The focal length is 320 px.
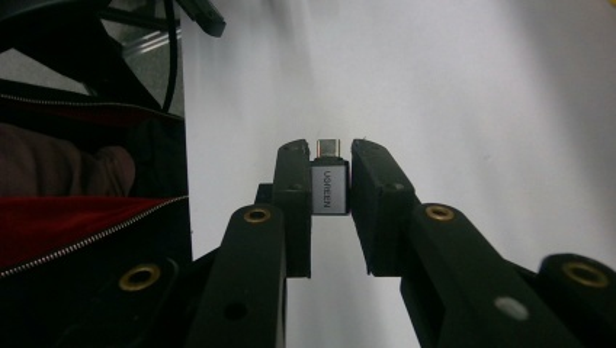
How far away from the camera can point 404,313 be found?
21.1 cm

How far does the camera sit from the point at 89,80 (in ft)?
1.407

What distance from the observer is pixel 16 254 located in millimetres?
227

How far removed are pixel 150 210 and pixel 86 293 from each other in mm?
81

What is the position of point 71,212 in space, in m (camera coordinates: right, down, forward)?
(-0.192, 0.031, 0.255)

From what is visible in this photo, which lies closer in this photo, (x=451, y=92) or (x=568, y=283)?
(x=568, y=283)

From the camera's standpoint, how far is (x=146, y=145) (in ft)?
1.215

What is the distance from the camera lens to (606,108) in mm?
213

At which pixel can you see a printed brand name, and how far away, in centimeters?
[327, 187], 9.5 centimeters

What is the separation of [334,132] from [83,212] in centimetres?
22.0

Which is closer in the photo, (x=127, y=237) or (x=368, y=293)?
(x=368, y=293)

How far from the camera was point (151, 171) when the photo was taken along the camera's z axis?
0.356 metres

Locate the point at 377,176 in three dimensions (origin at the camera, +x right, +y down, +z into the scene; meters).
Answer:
(0.018, 0.000, 0.083)

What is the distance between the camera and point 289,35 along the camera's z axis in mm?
308

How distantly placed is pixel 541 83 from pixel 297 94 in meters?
0.189

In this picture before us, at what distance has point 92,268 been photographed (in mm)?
259

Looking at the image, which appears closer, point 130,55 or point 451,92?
point 451,92
